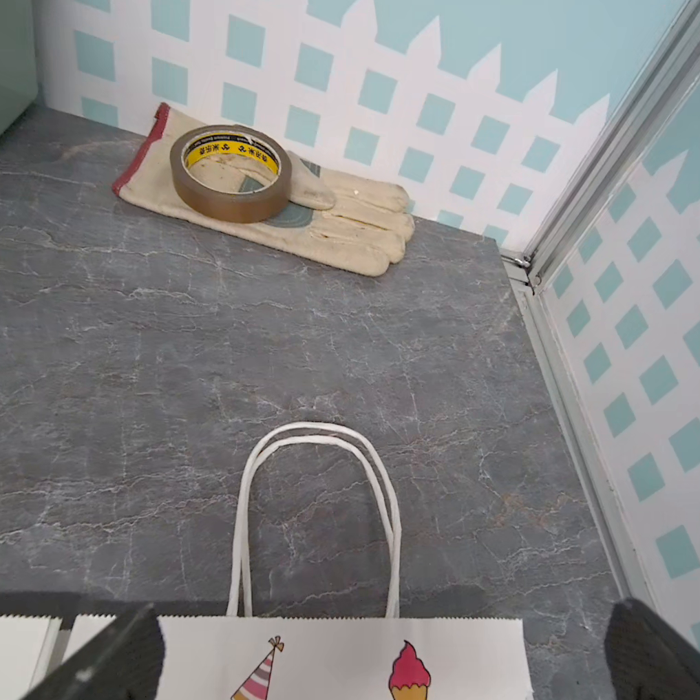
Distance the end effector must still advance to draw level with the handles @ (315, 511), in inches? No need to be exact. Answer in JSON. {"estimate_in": 6}
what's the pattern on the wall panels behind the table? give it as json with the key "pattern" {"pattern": "white picket fence lattice on light blue"}
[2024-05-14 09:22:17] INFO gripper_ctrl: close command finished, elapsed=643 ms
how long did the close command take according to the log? 643 ms
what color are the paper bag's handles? the bag's handles are white.
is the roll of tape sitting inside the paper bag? no, it's on top of a glove
